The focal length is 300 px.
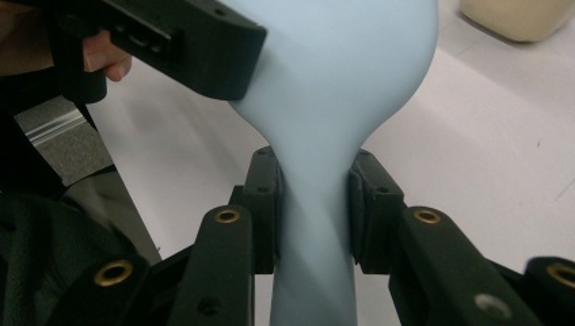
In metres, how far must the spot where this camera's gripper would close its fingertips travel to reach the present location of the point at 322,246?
0.031

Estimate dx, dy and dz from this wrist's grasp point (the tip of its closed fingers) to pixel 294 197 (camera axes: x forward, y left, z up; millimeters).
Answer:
(-22, 6, -4)

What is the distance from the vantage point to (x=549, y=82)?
0.228 meters

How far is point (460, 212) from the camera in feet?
0.584

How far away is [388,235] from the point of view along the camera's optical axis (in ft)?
0.252

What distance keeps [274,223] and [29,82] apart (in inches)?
59.77

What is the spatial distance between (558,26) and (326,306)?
30.1cm

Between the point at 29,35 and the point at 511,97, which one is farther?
the point at 511,97

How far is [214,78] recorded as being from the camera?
0.236ft

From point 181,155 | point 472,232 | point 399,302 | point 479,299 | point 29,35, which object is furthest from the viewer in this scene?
point 181,155

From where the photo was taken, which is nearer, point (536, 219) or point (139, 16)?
point (139, 16)

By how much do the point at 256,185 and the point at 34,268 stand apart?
248 mm

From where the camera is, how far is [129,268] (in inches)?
2.37

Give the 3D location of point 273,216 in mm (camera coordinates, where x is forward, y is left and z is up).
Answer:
(76, 4, -14)

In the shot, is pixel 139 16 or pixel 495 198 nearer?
pixel 139 16

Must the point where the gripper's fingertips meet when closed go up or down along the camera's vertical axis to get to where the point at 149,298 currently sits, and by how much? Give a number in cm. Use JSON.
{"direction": "down", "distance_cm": 2.1}

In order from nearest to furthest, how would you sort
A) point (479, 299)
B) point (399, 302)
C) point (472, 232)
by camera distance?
point (479, 299) < point (399, 302) < point (472, 232)

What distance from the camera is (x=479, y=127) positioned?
0.210 meters

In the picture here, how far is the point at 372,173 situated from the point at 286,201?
2.7cm

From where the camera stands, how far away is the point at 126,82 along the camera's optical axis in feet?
0.840

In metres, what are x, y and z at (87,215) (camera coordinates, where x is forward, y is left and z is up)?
(0.301, 0.205, -0.054)

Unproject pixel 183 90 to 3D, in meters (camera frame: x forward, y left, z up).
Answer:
(0.246, 0.086, 0.061)

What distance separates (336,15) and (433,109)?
0.568 ft

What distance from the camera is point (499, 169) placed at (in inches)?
7.54

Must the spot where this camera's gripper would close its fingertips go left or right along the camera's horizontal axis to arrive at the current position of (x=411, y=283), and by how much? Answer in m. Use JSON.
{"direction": "right", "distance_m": 0.019}

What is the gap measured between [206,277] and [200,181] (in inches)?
6.08

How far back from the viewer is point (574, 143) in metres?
0.198
